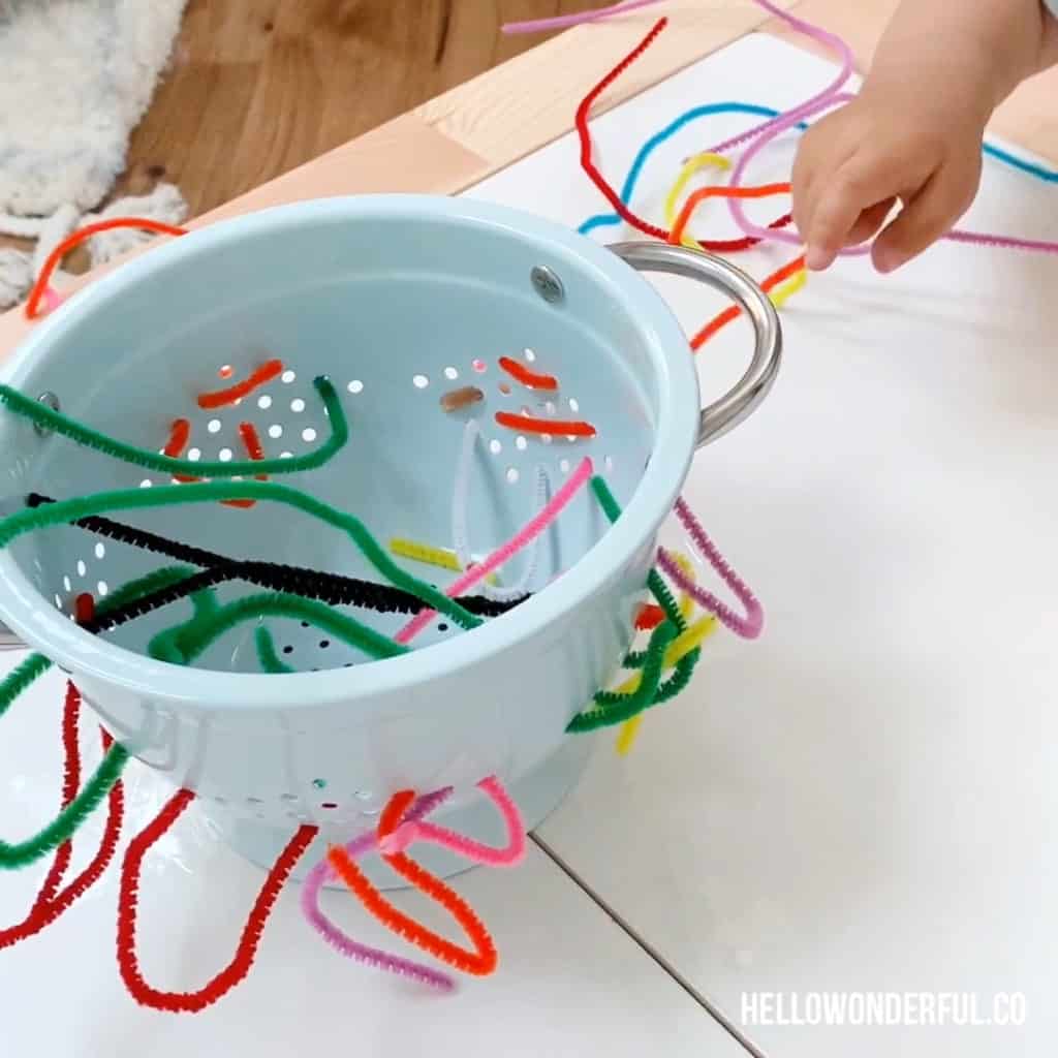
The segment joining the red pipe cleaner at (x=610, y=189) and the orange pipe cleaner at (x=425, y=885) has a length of 37.9 centimetres.
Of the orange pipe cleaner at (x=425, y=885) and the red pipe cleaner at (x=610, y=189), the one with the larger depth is the red pipe cleaner.
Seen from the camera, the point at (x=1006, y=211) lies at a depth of 82.5 centimetres.
